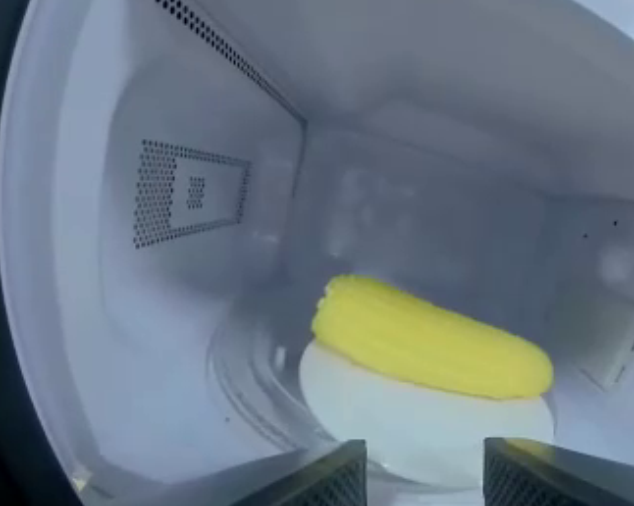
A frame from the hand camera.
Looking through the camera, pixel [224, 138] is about 214 mm away.
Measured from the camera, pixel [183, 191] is 188 mm away.
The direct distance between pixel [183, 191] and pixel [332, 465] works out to 173 mm.
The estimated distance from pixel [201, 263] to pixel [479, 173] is 274 mm.
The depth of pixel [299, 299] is 264 mm.
